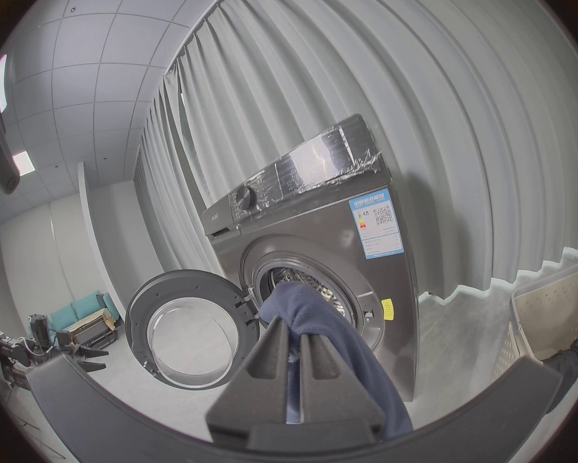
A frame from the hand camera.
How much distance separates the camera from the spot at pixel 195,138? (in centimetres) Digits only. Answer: 122.2
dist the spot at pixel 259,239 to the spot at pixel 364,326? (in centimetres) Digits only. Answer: 33.8
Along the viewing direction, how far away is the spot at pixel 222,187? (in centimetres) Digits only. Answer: 122.5
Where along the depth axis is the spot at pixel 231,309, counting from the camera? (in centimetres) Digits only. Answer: 51.0
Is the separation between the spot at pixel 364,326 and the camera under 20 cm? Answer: no
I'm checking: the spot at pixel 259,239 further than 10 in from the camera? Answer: yes
